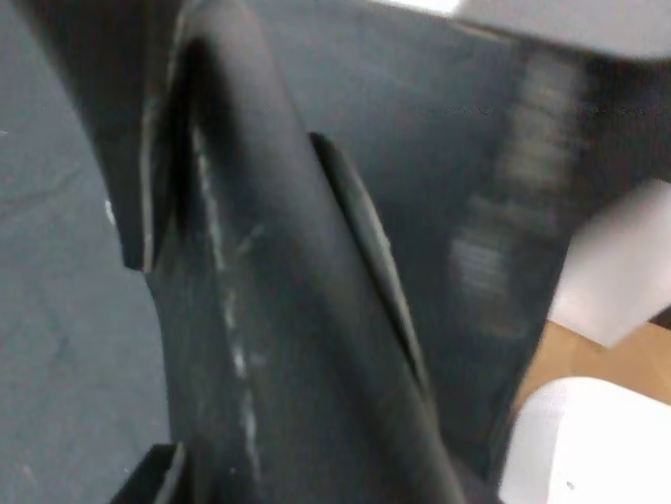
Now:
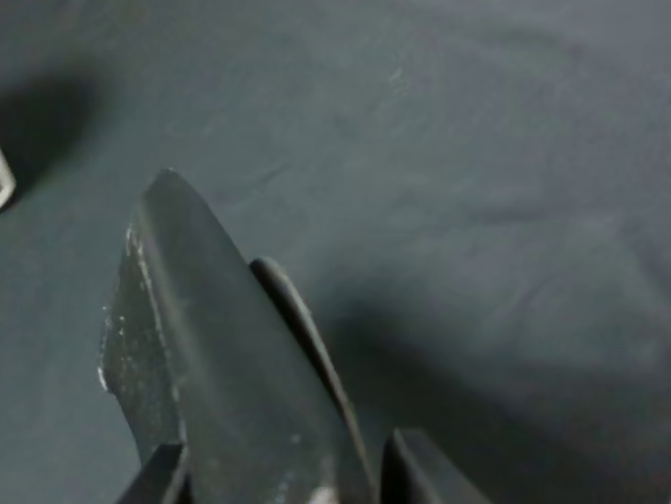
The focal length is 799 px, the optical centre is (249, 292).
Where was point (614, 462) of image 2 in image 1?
[442, 413]
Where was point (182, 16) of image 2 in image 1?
out of view
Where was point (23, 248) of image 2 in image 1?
out of view
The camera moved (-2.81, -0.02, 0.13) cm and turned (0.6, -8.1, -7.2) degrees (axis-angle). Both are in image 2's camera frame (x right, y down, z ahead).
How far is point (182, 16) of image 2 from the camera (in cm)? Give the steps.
Match in image 1: out of view, so can't triangulate
Estimated depth ≈ 47.5 cm
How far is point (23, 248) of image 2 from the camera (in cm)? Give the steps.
Match in image 1: out of view, so can't triangulate
Estimated depth ≈ 40.6 cm
